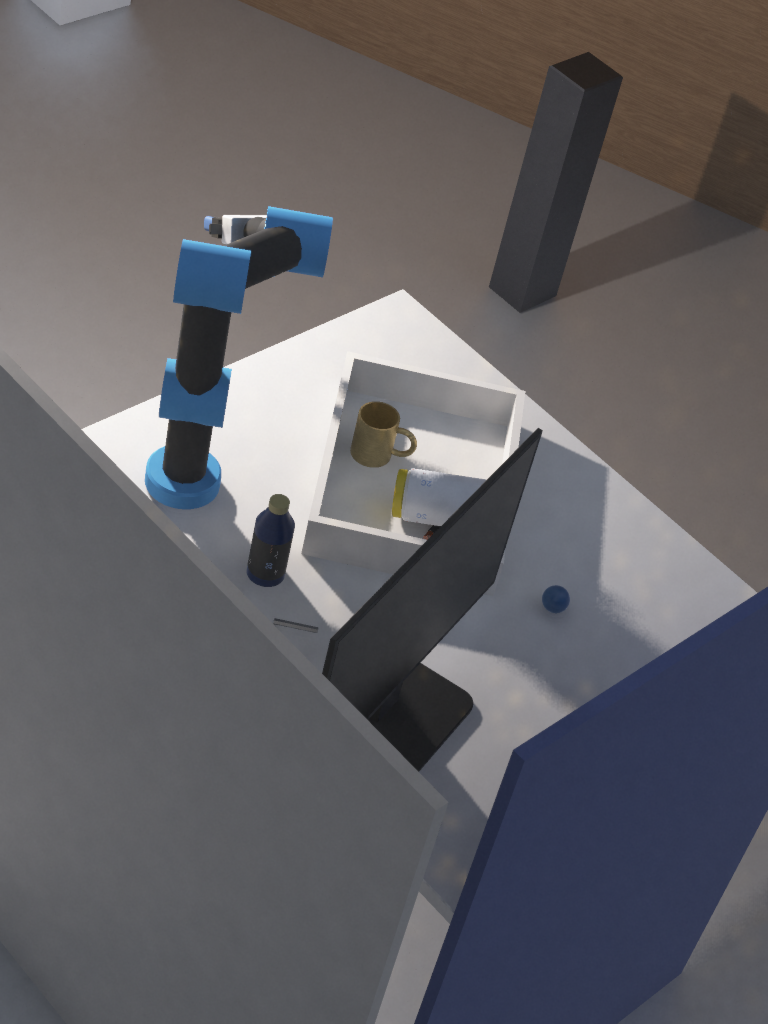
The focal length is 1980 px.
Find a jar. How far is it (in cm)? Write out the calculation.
Position in the image: (430, 495)
Edges: (434, 524), (441, 473)
Span in the image = sqrt((441 - 434)^2 + (524 - 473)^2) = 51 px
Real span ≈ 7.8 cm
Distance = focal length * real span / span in the image = 1980 * 7.8 / 51 = 302.8 cm
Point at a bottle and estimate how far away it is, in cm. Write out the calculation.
Position in the image: (271, 543)
Edges: (253, 536), (290, 543)
Span in the image = sqrt((290 - 253)^2 + (543 - 536)^2) = 38 px
Real span ≈ 5.5 cm
Distance = focal length * real span / span in the image = 1980 * 5.5 / 38 = 286.6 cm
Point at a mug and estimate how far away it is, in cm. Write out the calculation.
Position in the image: (378, 435)
Edges: (355, 430), (416, 443)
Span in the image = sqrt((416 - 355)^2 + (443 - 430)^2) = 62 px
Real span ≈ 9.9 cm
Distance = focal length * real span / span in the image = 1980 * 9.9 / 62 = 316.2 cm
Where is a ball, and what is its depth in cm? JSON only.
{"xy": [555, 599], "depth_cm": 298.4}
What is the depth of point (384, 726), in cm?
278.9
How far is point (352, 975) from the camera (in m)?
2.538
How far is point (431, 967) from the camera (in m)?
3.606
